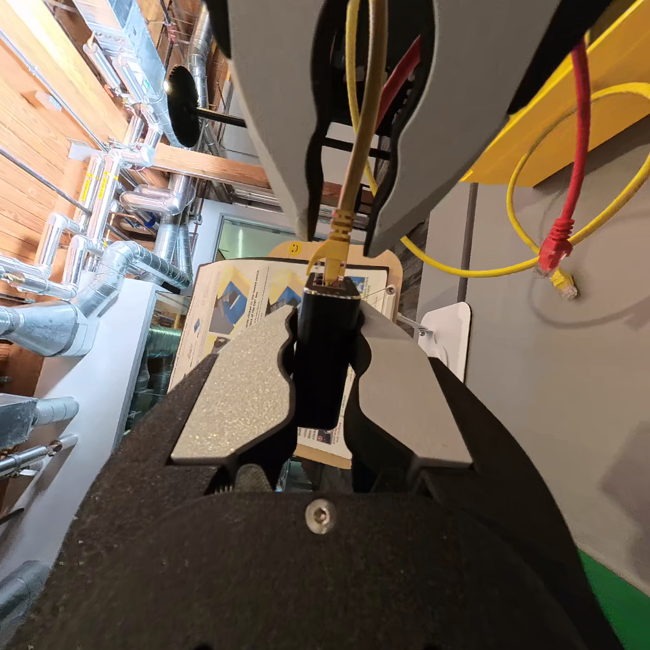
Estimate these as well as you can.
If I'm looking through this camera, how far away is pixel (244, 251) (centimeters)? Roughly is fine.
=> Its depth is about 458 cm.
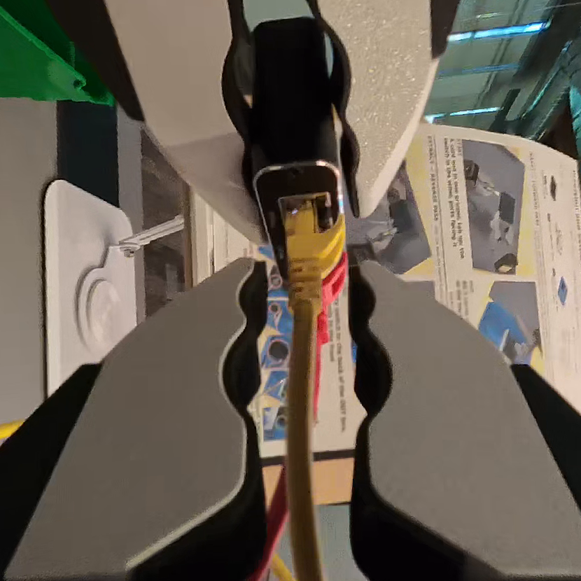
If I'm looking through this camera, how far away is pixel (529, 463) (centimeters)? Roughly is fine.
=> Its depth is about 8 cm.
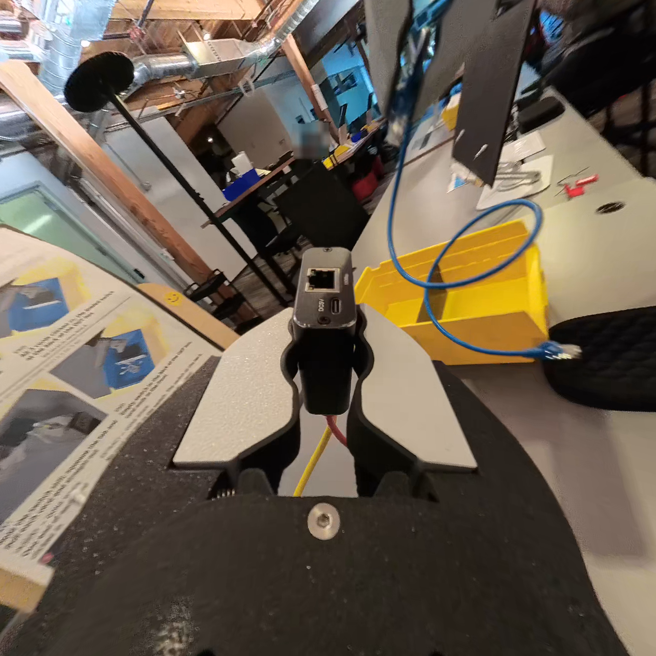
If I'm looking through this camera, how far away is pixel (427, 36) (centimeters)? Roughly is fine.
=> Its depth is about 15 cm.
